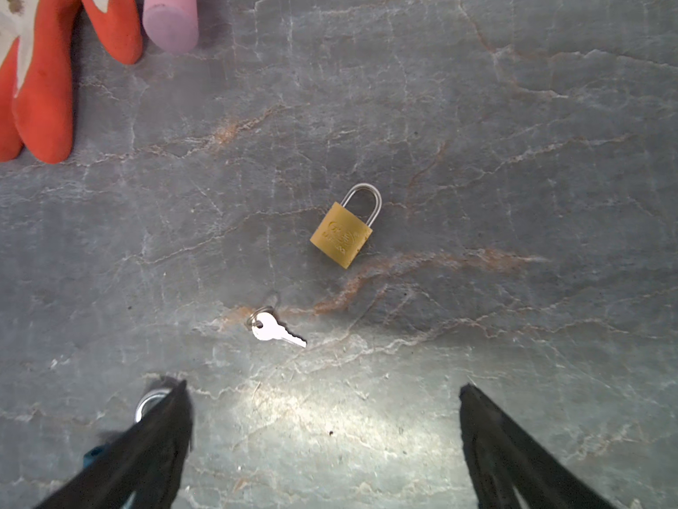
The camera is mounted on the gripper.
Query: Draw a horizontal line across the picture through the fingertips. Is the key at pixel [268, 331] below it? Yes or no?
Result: No.
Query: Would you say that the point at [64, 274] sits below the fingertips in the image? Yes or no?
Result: No.
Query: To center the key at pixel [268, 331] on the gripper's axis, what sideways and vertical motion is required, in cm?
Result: Left: 3.0 cm / down: 3.5 cm.
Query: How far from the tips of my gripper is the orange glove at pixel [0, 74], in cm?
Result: 25.4 cm.
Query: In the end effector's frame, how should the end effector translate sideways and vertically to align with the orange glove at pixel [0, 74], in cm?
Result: Left: 19.3 cm / up: 8.7 cm.
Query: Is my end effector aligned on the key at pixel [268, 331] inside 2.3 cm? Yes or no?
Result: No.
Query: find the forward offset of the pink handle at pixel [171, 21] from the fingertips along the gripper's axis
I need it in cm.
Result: 11.6 cm.
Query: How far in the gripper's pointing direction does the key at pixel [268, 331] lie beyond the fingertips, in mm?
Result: 67 mm.
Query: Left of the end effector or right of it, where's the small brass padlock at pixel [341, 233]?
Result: Right.
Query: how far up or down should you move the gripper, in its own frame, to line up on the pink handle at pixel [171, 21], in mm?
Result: Up: 109 mm.
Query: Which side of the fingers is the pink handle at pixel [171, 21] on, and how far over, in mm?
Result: Left: 74 mm.
